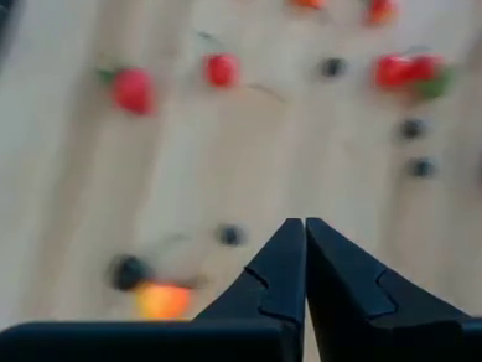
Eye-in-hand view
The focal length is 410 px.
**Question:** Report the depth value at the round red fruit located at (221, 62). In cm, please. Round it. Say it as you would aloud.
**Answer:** Thirty centimetres

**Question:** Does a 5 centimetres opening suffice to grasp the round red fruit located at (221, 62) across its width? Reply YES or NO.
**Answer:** YES

